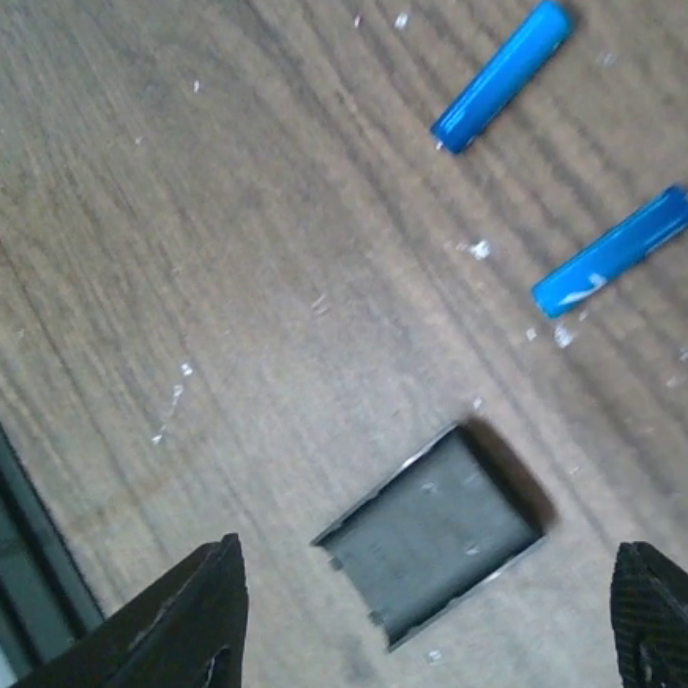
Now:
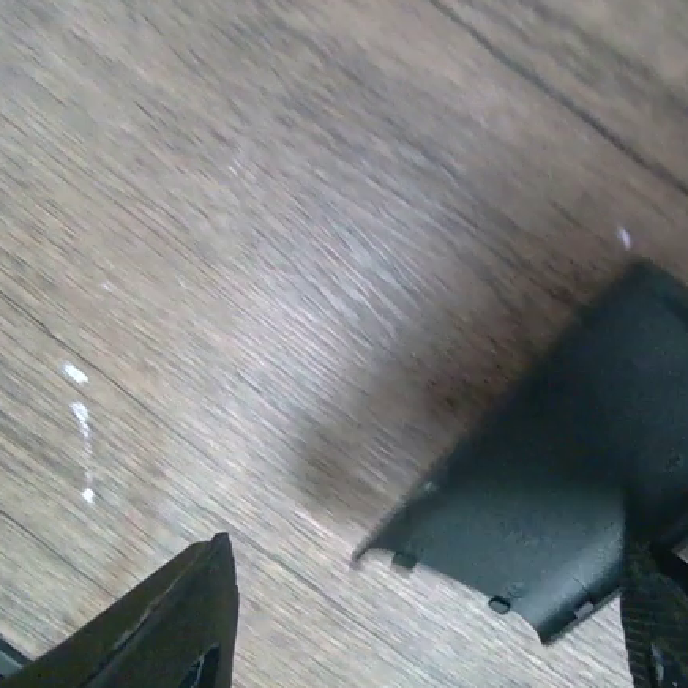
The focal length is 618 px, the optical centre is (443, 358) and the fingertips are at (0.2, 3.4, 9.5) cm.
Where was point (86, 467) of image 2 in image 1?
[164, 422]
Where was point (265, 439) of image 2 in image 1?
[272, 441]
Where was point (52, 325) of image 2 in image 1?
[187, 340]
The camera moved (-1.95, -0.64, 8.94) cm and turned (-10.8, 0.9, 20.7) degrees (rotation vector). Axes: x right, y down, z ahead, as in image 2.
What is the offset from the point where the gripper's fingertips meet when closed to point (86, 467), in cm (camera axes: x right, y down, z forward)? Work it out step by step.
In image 1: (164, 422)
Lens distortion: small
Without the rotation = (164, 422) rotated by (10.8, -0.9, -20.7) degrees = (177, 403)
Parallax in x = 177 - 86 = 91 px
Pixels from centre = 177 - 443 = -266 px
Depth = (focal length * move right - pixels from centre * move ahead) / parallax = (618 * (-1.95) - (-266) * 8.94) / 91 = (-1205.1 - (-2378.04)) / 91 = 1172.94 / 91 = 12.9 cm
Right of the camera: about -7.6 cm
Down from the camera: about 2.3 cm
From the fingertips = (right, down, depth) - fingertips = (-7.6, 2.3, 12.9) - (0.2, 3.4, 9.5) = (-7.8, -1.1, 3.4) cm
Between the fingers? no
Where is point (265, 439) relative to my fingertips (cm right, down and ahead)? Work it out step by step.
In image 1: (272, 441)
Lens distortion: small
Without the rotation = (272, 441) rotated by (10.8, -0.9, -20.7) degrees = (284, 383)
Parallax in y = 383 - 439 = -56 px
Pixels from centre = 383 - 358 = 25 px
Depth = (focal length * move down - pixels from centre * move ahead) / parallax = (618 * (-0.64) - 25 * 8.94) / (-56) = (-395.52 - 223.5) / (-56) = -619.02 / (-56) = 11.1 cm
Right of the camera = (x - centre x) * depth / focal length = (265 - 443) * 11.1 / 618 = -3.2 cm
Down from the camera = (y - centre y) * depth / focal length = (439 - 358) * 11.1 / 618 = 1.5 cm
From the fingertips = (right, down, depth) - fingertips = (-3.2, 1.5, 11.1) - (0.2, 3.4, 9.5) = (-3.4, -1.9, 1.6) cm
Between the fingers? no
